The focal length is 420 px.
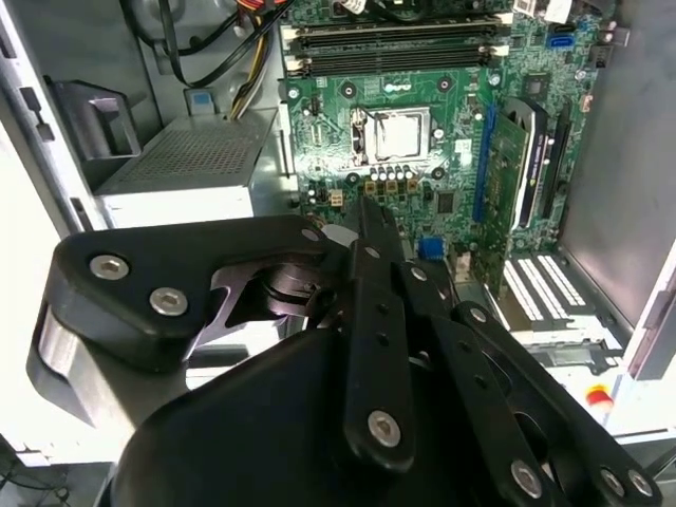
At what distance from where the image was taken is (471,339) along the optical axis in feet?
0.33

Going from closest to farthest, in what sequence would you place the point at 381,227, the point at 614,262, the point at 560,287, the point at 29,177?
the point at 381,227 → the point at 29,177 → the point at 614,262 → the point at 560,287

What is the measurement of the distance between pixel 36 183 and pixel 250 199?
0.338 ft

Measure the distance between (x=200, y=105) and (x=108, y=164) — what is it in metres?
0.13

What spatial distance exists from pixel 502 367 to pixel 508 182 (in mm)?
236

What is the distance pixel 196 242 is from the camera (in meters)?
0.09

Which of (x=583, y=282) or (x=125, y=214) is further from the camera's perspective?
(x=583, y=282)

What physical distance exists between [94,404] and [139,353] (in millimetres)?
13

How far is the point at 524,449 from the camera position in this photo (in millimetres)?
72

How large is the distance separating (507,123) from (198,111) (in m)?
0.24

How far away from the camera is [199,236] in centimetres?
9.4

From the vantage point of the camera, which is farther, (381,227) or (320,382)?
(381,227)

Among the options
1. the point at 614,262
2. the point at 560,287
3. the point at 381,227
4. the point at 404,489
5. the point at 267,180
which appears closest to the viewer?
the point at 404,489

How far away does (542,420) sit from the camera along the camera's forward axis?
0.10m

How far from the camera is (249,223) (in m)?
0.11

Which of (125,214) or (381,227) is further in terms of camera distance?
(125,214)

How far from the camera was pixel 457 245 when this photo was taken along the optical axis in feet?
1.33

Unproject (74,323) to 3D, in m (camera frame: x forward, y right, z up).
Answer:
(0.071, -0.045, -0.012)

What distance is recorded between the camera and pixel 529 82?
325 millimetres

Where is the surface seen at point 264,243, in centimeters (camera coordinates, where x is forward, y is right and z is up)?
(10.4, -1.8, 0.2)

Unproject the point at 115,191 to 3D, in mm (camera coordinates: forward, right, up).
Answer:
(223, -119, 32)

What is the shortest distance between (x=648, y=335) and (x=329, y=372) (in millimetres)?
276

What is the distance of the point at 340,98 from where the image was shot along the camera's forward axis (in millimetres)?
332
